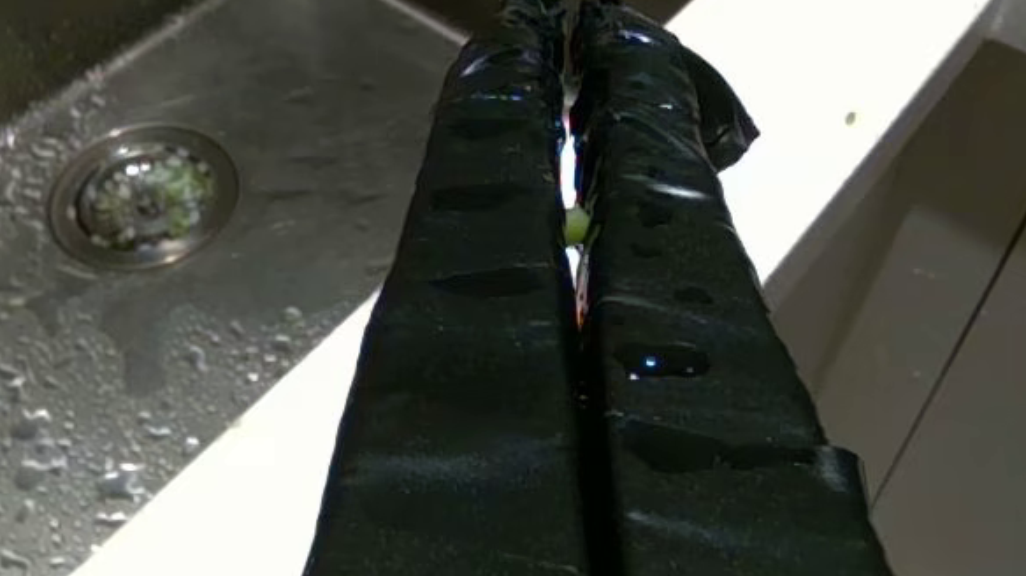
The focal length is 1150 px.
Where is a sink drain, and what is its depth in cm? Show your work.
Location: (150, 181)
Edge pixels: (51, 196), (236, 196)
Size in the image = 236 − 51 = 185 px
Physical size ≈ 11.4 cm
Depth = focal length × physical size ÷ size in the image = 1150 × 11.4 ÷ 185 = 70.9 cm
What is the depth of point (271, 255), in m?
0.68
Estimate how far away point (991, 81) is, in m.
0.55
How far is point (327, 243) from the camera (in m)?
0.68
